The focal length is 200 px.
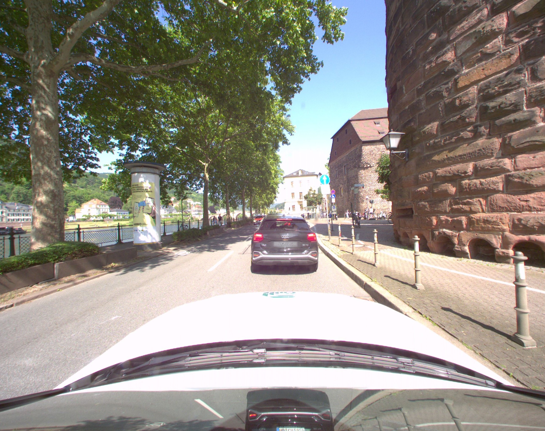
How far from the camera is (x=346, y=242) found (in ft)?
29.0

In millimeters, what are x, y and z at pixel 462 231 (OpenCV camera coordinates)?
(4691, 432, 5152)

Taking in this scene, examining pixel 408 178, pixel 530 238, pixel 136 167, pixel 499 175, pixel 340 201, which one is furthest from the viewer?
pixel 340 201

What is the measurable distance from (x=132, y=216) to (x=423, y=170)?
1224 cm

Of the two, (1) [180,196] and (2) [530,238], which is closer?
(2) [530,238]

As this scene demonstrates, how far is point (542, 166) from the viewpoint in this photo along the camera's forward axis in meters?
4.07

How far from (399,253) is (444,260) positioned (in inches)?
45.2

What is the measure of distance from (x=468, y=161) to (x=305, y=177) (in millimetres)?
64494

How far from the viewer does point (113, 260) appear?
7.14 metres

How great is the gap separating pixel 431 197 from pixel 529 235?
6.57 ft

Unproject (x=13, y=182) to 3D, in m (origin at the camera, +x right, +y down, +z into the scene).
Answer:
(-14.42, -1.72, 11.17)

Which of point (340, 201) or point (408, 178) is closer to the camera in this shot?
point (408, 178)

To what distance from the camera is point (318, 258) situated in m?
4.96

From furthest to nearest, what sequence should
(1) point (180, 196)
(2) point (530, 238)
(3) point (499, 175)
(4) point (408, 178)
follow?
(1) point (180, 196) → (4) point (408, 178) → (3) point (499, 175) → (2) point (530, 238)

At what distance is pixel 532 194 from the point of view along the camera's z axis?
163 inches

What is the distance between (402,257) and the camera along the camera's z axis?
5.64m

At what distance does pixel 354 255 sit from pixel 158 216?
9.58 metres

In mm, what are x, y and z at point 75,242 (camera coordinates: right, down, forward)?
(-6124, 838, 6213)

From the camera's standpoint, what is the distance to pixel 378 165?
19823 mm

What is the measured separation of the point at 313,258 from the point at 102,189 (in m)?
21.6

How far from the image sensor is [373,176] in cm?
3820

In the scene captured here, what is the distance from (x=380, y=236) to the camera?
10001mm

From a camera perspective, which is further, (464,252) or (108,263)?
(108,263)
